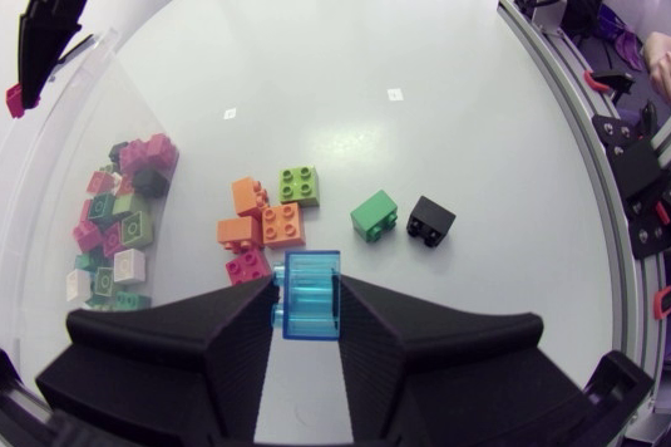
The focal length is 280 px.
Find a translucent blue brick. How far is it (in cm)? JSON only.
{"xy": [306, 288], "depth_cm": 9.6}
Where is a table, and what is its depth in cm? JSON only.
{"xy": [479, 126], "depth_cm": 24.6}
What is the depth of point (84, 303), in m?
0.165
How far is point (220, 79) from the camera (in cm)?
36.6
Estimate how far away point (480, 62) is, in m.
0.278
